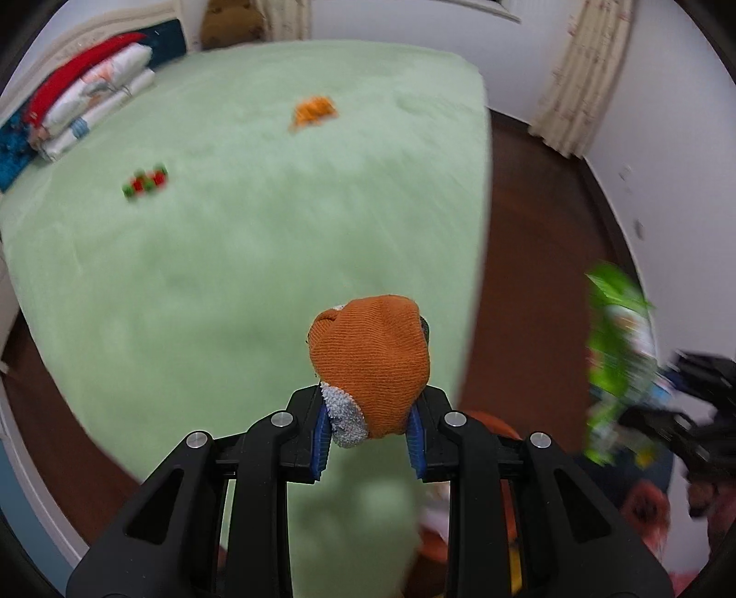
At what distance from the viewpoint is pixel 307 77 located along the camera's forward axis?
50.9 cm

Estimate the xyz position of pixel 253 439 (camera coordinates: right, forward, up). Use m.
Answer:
(-0.033, 0.069, -0.040)

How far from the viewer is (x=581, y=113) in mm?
1200

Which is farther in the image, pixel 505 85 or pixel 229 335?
pixel 505 85

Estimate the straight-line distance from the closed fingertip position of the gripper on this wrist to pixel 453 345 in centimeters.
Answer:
9.3

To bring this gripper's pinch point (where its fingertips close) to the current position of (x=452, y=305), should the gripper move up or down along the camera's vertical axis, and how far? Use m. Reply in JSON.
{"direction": "up", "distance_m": 0.029}

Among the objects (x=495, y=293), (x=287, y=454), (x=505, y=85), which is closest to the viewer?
(x=287, y=454)

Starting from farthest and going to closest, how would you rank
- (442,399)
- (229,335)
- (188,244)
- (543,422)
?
(543,422)
(188,244)
(229,335)
(442,399)

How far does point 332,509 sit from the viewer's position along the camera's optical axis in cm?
12.8

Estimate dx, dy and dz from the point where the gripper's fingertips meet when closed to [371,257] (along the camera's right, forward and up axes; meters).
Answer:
(0.001, 0.079, 0.065)

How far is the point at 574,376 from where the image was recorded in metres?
0.699

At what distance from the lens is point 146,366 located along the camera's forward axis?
143mm

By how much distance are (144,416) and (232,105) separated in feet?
1.766

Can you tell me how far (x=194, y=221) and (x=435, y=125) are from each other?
0.339 m

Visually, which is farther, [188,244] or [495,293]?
[495,293]

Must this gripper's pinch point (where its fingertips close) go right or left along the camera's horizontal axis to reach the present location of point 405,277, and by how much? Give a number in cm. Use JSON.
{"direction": "right", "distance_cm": 2.5}

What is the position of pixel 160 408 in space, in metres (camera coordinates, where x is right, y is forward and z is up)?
(-0.131, 0.132, -0.069)

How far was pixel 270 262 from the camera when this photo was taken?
194 mm

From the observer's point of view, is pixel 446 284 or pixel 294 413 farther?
pixel 446 284

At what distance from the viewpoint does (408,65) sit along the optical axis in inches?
24.90

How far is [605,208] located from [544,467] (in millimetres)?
1861

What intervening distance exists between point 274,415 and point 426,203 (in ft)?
0.747

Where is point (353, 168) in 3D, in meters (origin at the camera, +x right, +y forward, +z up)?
(-0.017, 0.267, 0.132)

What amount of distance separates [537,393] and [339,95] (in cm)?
86.0

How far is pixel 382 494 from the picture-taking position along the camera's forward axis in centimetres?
14.0

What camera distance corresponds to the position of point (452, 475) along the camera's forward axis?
0.216 ft

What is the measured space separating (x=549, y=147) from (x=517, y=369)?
184.5cm
